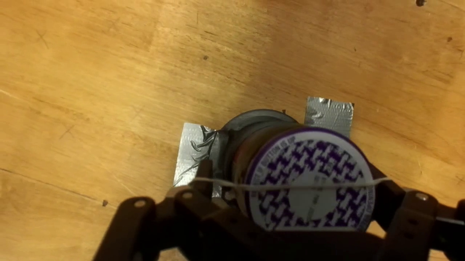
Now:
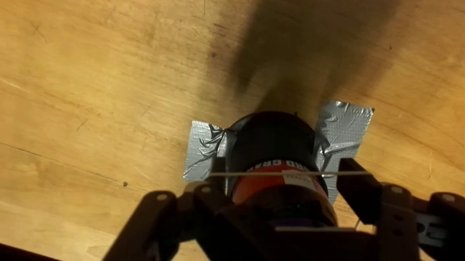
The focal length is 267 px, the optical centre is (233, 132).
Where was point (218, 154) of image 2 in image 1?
[211, 158]
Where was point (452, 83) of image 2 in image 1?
[412, 78]
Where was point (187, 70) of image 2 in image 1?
[180, 72]
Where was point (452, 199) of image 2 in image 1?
on the gripper
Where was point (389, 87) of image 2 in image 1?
[362, 83]
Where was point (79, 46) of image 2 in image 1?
[79, 52]
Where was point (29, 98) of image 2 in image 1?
[15, 104]
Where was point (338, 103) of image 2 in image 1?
[321, 99]
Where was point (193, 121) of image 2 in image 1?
[185, 123]
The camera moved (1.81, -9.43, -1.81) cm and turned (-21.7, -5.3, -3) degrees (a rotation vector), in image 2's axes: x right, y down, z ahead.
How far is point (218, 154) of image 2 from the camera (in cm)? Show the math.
Match in image 1: (211, 158)
Lens distortion: small
Without the rotation = (211, 158) rotated by (21.7, 5.3, 3) degrees = (237, 54)
Disparity in y = 54 − 154 = -100 px
Pixels from centre = 54 − 132 = -78 px
Depth = (focal length × move down − pixels from centre × move ahead) ÷ disparity = (267 × (-9.43) − (-78) × (-1.81)) ÷ (-100) = (-2517.81 − 141.18) ÷ (-100) = -2658.99 ÷ (-100) = 26.6 cm
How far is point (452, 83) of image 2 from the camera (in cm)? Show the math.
Match in image 1: (412, 78)
Lens distortion: small
Without the rotation = (412, 78) rotated by (21.7, 5.3, 3) degrees = (492, -39)
Disparity in y = -39 − 83 = -122 px
Pixels from centre = -39 − 132 = -171 px
Depth = (focal length × move down − pixels from centre × move ahead) ÷ disparity = (267 × (-9.43) − (-171) × (-1.81)) ÷ (-122) = (-2517.81 − 309.51) ÷ (-122) = -2827.32 ÷ (-122) = 23.2 cm
